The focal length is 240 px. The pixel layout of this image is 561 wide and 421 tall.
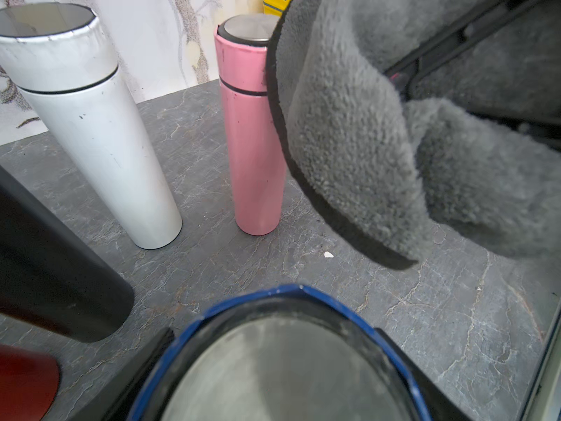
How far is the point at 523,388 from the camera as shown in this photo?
24.8 centimetres

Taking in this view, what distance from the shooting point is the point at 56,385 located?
0.680 feet

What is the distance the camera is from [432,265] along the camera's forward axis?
0.32 metres

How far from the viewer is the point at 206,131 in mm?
438

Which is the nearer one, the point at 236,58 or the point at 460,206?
the point at 460,206

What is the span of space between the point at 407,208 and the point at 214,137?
41.0 centimetres

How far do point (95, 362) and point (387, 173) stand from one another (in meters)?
0.30

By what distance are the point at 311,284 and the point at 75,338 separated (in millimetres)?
241

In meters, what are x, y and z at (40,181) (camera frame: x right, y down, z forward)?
(-0.362, -0.041, 0.343)

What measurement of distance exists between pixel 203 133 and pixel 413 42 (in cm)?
41.4

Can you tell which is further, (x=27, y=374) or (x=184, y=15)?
(x=184, y=15)

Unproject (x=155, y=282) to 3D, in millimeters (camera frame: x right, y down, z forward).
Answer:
(-146, 79, 270)

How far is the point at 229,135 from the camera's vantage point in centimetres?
21.4

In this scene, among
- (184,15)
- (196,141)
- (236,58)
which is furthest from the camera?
(184,15)

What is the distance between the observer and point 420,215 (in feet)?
0.24

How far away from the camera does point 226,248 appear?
303mm

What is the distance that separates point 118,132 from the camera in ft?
0.59
